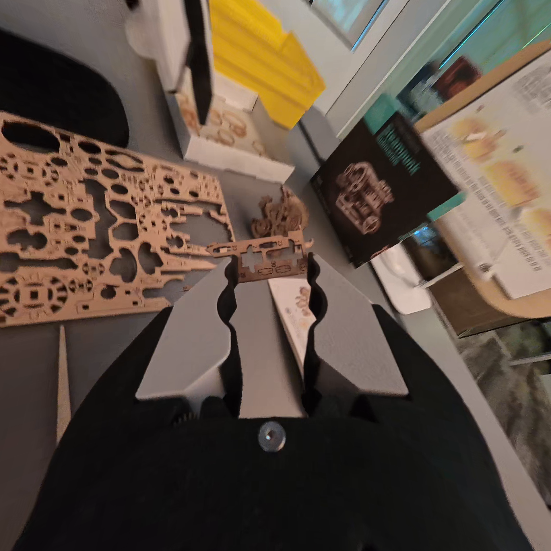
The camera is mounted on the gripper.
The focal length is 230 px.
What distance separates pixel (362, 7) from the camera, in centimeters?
About 238.1 centimeters.
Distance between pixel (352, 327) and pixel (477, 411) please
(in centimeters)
About 50.1 centimeters.
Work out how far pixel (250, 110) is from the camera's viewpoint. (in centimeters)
About 44.0 centimeters.
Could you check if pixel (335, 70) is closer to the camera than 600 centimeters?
Yes.
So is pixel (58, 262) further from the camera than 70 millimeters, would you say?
Yes.
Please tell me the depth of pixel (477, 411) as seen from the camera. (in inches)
About 15.7 inches.
